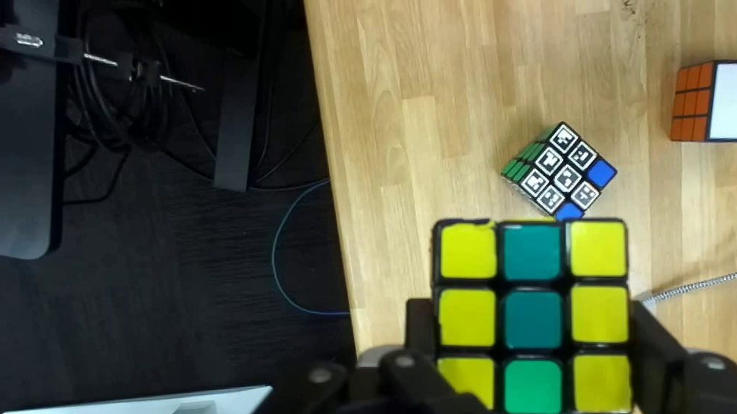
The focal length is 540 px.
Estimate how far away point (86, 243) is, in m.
1.202
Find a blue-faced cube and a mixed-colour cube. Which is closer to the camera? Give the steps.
Blue-faced cube: at (558, 172), depth ≈ 38.8 cm
Mixed-colour cube: at (529, 275), depth ≈ 15.2 cm
Comparison: 15.2 < 38.8
Closer: mixed-colour cube
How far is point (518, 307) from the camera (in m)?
0.150
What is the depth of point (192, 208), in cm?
119.5
